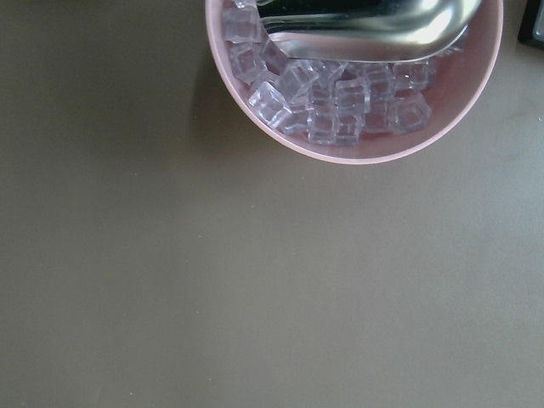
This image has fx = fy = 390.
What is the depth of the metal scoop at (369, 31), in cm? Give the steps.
Physical size: about 14.3 cm
Edges: (267, 31), (463, 31)
Size in the image = 463 - 267 = 196 px
Distance from the camera = focal length * physical size / size in the image = 390 * 14.3 / 196 = 28.5 cm
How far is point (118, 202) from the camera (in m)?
0.346
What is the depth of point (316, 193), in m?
0.377
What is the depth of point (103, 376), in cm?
35.6
